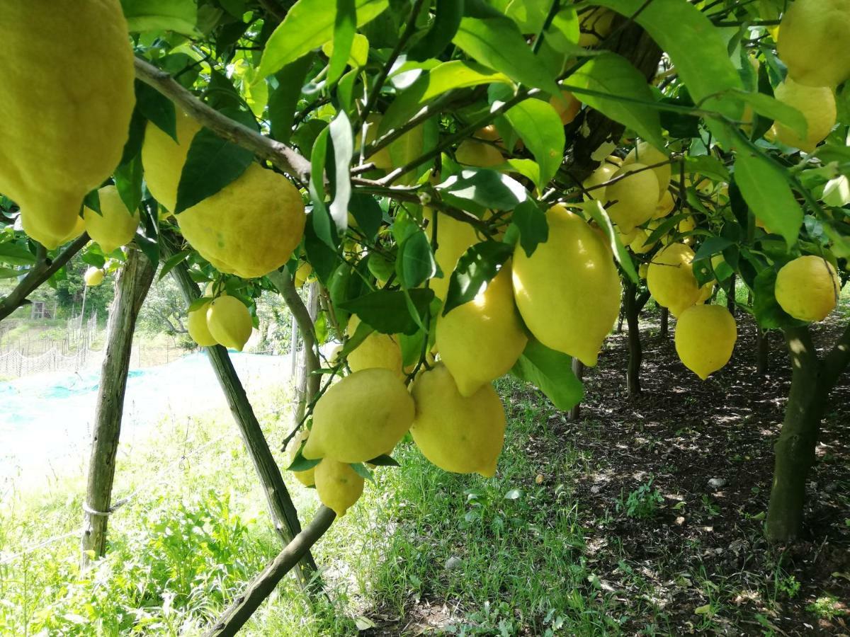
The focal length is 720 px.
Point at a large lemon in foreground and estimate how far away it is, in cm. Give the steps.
Location: (568, 288)
Edge pixels: (557, 204), (581, 361)
Size in pixels = √((581 - 557)² + (361 - 204)²) = 159 px
True size ≈ 12.6 cm
Depth = focal length · true size / size in pixels = 720 · 12.6 / 159 = 57.1 cm
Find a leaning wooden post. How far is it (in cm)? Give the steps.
Location: (254, 441)
Edge pixels: (167, 247), (315, 589)
Size in pixels = √((315 - 167)² + (589 - 247)²) = 373 px
True size ≈ 111.1 cm
Depth = focal length · true size / size in pixels = 720 · 111.1 / 373 = 214.5 cm
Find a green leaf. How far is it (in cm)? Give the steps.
Location: (436, 88)
Edge pixels: (378, 126), (485, 66)
Size in pixels = √((485 - 378)² + (126 - 66)²) = 123 px
True size ≈ 8.9 cm
Depth = focal length · true size / size in pixels = 720 · 8.9 / 123 = 52.1 cm
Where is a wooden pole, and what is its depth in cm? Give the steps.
Location: (111, 399)
Edge pixels: (86, 567), (134, 249)
Size in pixels = √((134 - 86)² + (567 - 249)²) = 322 px
True size ≈ 109.2 cm
Depth = focal length · true size / size in pixels = 720 · 109.2 / 322 = 244.2 cm
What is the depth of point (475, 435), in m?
0.70
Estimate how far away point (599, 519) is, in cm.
342.1
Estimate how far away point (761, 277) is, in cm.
107.3
